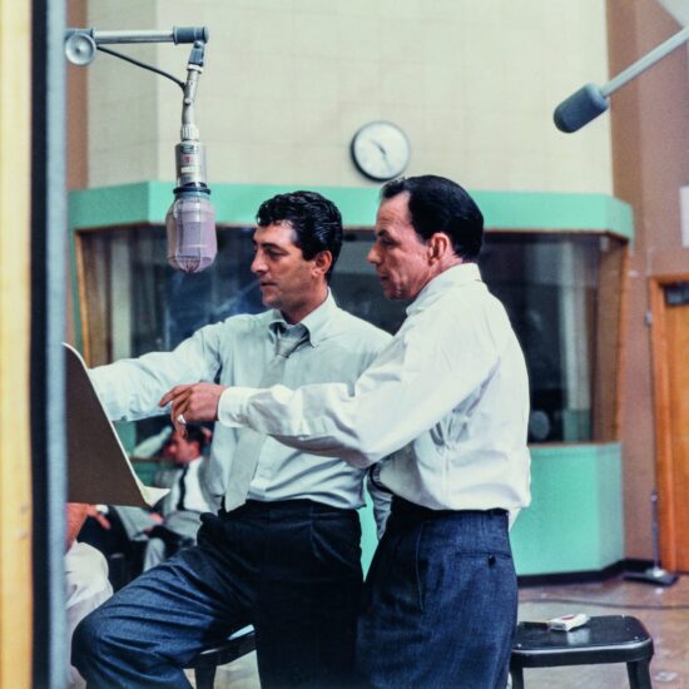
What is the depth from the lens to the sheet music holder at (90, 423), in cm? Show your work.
Opposite edges: (62, 345), (162, 498)
Physical size across the line of sight ≈ 29.1 cm
Size in the image = √((162 - 62)² + (498 - 345)²) = 183 px
Focal length ≈ 1020 px
Distance from the camera = focal length × physical size / size in the image = 1020 × 29.1 / 183 = 162.2 cm
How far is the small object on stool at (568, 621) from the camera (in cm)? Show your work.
Opposite edges: (548, 627), (590, 618)
Physical size across the line of sight ≈ 11.2 cm
Size in the image = √((590 - 548)² + (627 - 618)²) = 43 px
Distance from the camera = focal length × physical size / size in the image = 1020 × 11.2 / 43 = 265.7 cm
